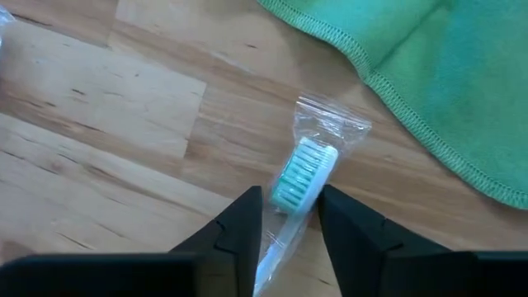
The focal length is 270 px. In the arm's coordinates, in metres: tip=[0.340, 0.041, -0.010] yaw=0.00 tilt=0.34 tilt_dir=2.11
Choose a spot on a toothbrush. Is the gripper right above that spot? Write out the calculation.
Toothbrush: at (310, 164)
Going straight down, the gripper lands at: (295, 193)
Offset right in the image ≈ 0.007 m
Offset up in the image ≈ 0.013 m
Image right, in the arm's axes = (cos(yaw), sin(yaw)) = (cos(0.00), sin(0.00)) = (1.000, 0.000)
Image up, in the arm's axes = (-sin(yaw), cos(yaw)) = (0.000, 1.000)
Move = offset right × image right + offset up × image up = 0.007 × (1.000, 0.000) + 0.013 × (0.000, 1.000) = (0.007, 0.013) m
Goal = tip + move = (0.340, 0.041) + (0.007, 0.013) = (0.347, 0.054) m
Distance to move = √(0.007² + 0.013²) = 0.015 m
Lined up (within 0.02 m)? 0.015 < 0.02, so yes
